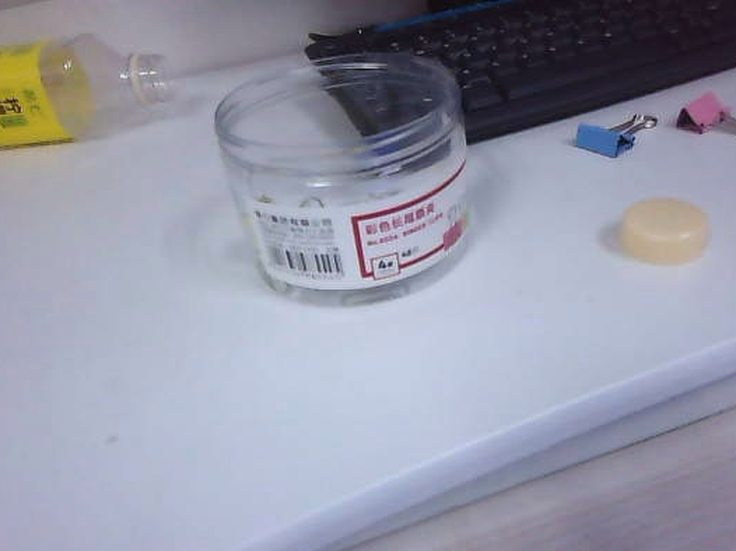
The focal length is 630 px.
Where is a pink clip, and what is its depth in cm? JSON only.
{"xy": [703, 112], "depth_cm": 33.6}
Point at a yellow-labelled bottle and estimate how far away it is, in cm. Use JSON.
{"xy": [56, 90], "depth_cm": 40.8}
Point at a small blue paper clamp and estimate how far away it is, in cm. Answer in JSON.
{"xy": [613, 140], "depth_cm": 32.5}
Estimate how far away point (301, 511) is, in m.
0.188
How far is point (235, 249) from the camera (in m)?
0.303
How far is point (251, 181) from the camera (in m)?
0.238
